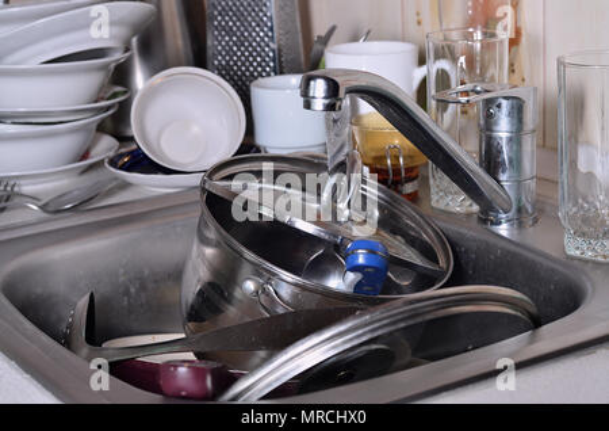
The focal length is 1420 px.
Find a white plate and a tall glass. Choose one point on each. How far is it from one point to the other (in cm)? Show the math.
White plate: at (159, 179), depth ≈ 134.6 cm
Tall glass: at (455, 118), depth ≈ 121.5 cm
Gap across the image ≈ 27.2 cm
Depth gap = 134.6 − 121.5 = 13.1 cm
Distance = √(gap across the image² + depth gap²) = √(27.2² + 13.1²) = 30.2 cm
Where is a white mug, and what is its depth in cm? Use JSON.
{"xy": [380, 64], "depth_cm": 127.6}
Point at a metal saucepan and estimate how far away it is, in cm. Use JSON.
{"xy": [282, 258], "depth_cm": 117.3}
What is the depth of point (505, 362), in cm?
93.7
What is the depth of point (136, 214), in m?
1.297
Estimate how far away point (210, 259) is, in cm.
109.2
